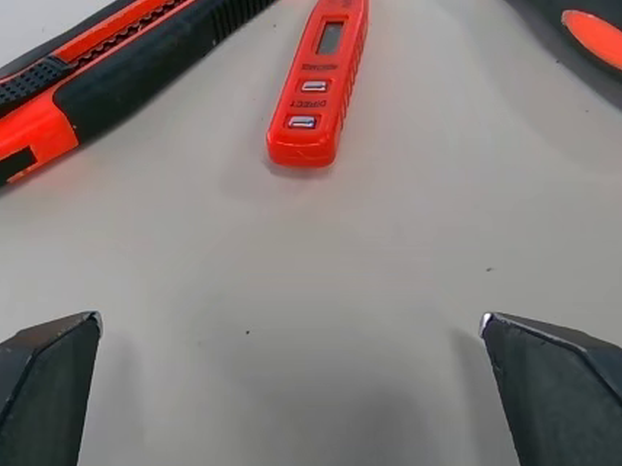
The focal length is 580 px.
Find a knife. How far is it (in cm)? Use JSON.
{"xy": [103, 71], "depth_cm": 15.4}
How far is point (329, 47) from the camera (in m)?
0.155
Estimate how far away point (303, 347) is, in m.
0.118
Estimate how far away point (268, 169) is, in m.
0.148
